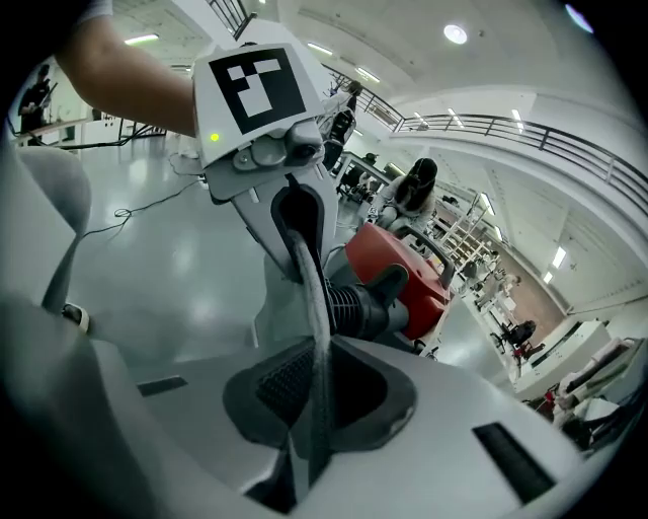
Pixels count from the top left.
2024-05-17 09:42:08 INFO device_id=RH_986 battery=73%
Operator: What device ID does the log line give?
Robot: The log line gives the device ID RH_986.
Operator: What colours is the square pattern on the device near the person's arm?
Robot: The square pattern is black and white.
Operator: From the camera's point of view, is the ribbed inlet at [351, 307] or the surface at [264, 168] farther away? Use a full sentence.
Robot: Checking the surface at [264, 168] against the ribbed inlet at [351, 307], the farther from the camera turns out to be the ribbed inlet at [351, 307].
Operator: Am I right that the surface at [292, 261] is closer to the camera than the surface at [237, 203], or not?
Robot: no
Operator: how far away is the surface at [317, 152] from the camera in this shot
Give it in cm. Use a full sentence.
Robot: The surface at [317, 152] is at a depth of 10.5 cm.
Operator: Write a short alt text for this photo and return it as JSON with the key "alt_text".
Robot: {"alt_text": "Fisheye view of a grey device with a black and white marker, held near a boxy red object with a black ribbed part, in a large room with people in the background."}
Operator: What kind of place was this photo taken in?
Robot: It was taken in a large, bright indoor hall with white walls and an upper level edged by a railing.
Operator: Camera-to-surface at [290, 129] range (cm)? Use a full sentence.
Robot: From the lens, the surface at [290, 129] is about 8.3 cm away.
